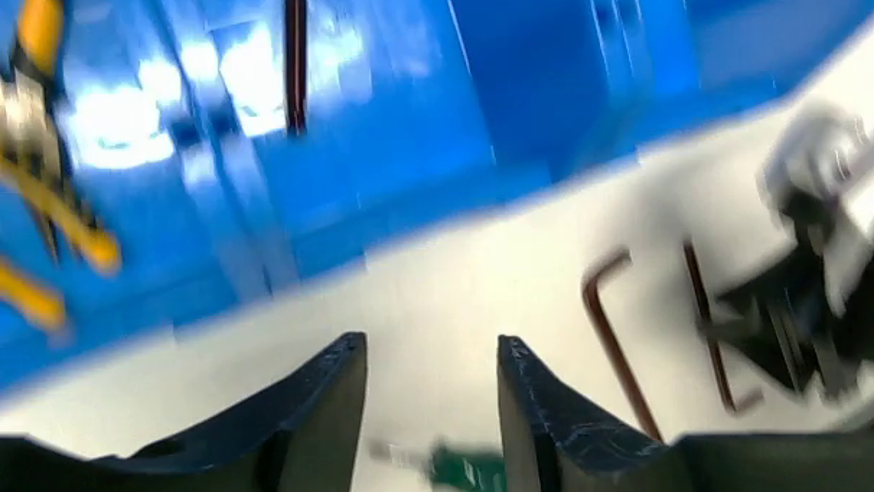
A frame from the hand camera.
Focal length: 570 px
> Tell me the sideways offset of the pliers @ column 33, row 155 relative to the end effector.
Left by 0.168 meters.
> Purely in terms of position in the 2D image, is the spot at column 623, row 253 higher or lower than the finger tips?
Higher.
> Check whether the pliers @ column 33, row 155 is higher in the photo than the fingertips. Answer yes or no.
Yes.
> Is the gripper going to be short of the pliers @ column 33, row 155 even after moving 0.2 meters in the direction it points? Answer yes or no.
No.
